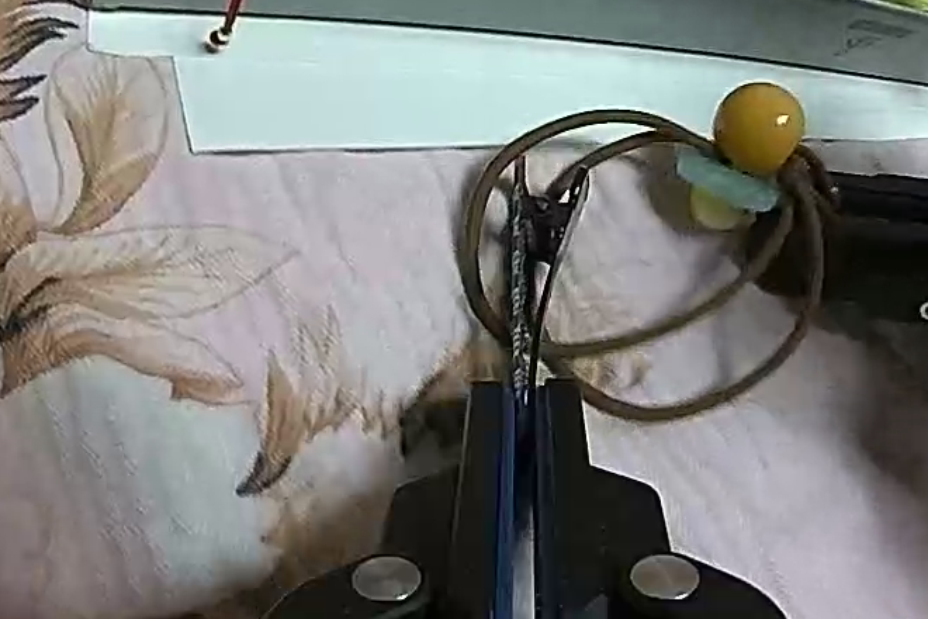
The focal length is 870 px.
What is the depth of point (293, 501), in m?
0.108
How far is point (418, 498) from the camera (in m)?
0.098
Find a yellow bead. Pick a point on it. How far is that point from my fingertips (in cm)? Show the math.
Where the fingertips would meet: at (508, 411), depth ≈ 13.1 cm
Yellow bead: at (759, 123), depth ≈ 15.6 cm
Forward = object depth - fingertip depth = 15.6 - 13.1 = 2.5 cm
Right of the fingertips ≈ 4.7 cm
Down from the fingertips ≈ -4.6 cm
Straight-line distance = √(forward² + right² + down²) = √(2.5² + 4.7² + (-4.6)²) = 7.0 cm
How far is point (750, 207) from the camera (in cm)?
16.1
